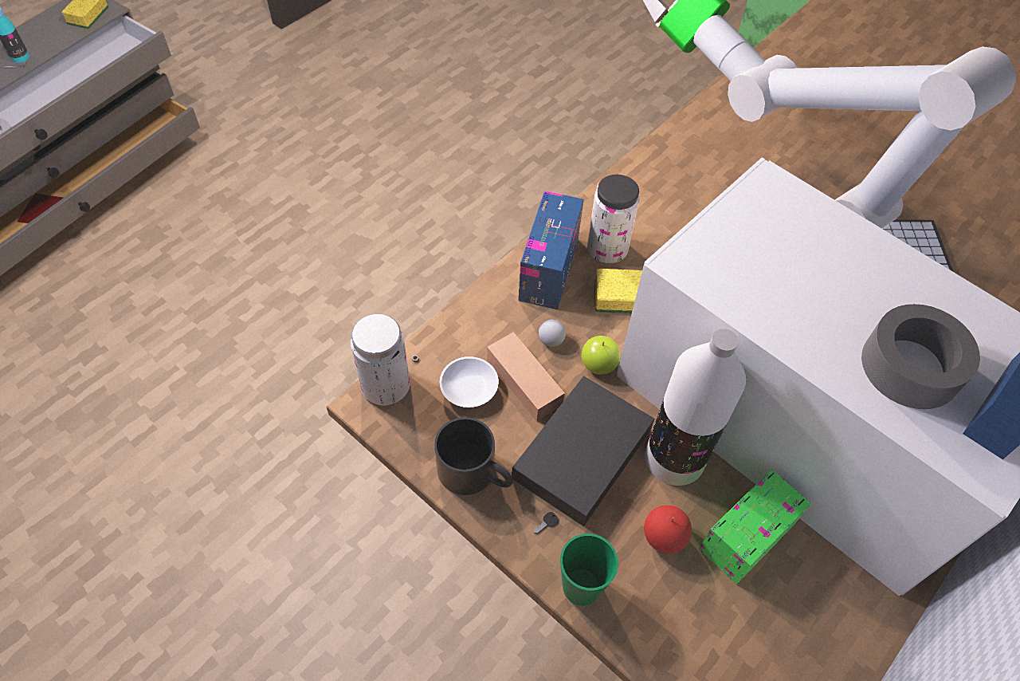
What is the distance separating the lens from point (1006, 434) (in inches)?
36.38

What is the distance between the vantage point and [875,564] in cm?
113.4

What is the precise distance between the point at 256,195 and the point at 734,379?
6.410ft

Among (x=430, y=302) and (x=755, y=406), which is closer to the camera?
(x=755, y=406)

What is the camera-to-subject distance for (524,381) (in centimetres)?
126.7

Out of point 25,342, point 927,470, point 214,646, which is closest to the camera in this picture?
point 927,470

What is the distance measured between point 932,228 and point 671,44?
1.797m

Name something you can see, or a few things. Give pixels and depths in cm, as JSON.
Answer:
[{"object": "cup", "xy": [587, 568], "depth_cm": 113.9}, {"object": "box", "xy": [550, 249], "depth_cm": 132.5}]

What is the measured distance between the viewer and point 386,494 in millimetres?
2069

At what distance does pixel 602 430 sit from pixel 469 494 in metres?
0.211

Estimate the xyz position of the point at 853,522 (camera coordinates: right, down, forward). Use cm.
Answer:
(44.8, 23.8, 111.2)

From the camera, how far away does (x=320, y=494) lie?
2065 mm

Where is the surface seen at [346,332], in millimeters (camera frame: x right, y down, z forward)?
(-448, -23, 2329)

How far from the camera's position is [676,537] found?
112.2 centimetres

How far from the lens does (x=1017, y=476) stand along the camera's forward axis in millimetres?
940

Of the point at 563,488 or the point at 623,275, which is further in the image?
the point at 623,275

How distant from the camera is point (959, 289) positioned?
108.2 centimetres

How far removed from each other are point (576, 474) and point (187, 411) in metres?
1.354
